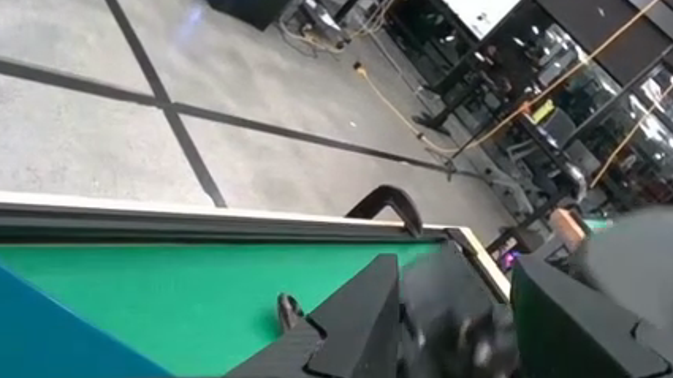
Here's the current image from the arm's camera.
Query: Roughly how far is point (672,78) from point (615,86) in the actual scene?
Result: About 48 cm
Query: Assess if point (292,334) is at a larger distance from the camera than point (141,163).
Result: No
Query: Say the depth of point (578,374).
Result: About 7 cm
Query: quick check: point (3,283) or point (501,177) closer to cam?
Result: Point (3,283)
Query: how far between point (141,163) and point (578,374)
Result: About 184 cm
Query: What's the camera's distance to point (672,78)?
Result: About 402 cm
